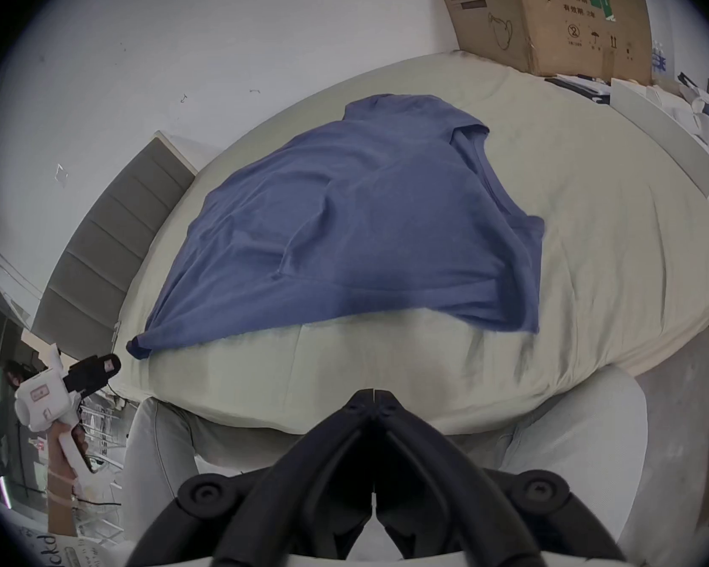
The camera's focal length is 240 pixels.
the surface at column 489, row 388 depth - 13.6 centimetres.
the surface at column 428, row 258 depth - 18.8 centimetres.
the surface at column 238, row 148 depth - 82.8 centimetres.
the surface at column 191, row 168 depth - 109.9 centimetres.
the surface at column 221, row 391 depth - 22.3 centimetres.
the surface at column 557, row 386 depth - 11.6 centimetres.
